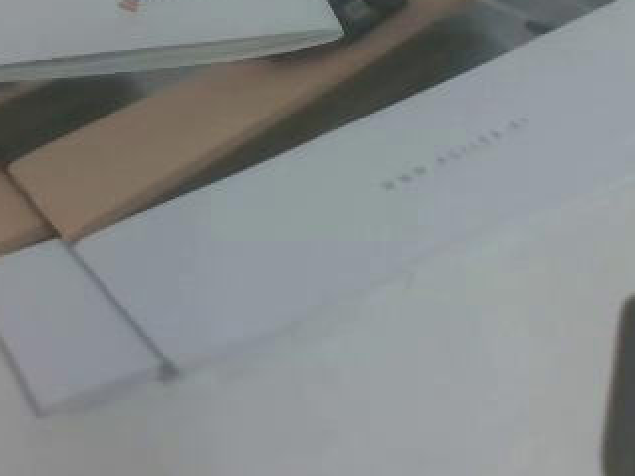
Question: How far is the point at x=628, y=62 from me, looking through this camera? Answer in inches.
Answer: 14.5in

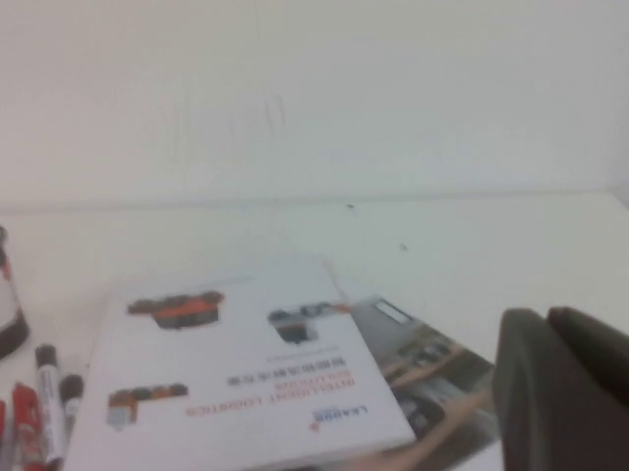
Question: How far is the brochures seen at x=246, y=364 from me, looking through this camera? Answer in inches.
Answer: 18.4in

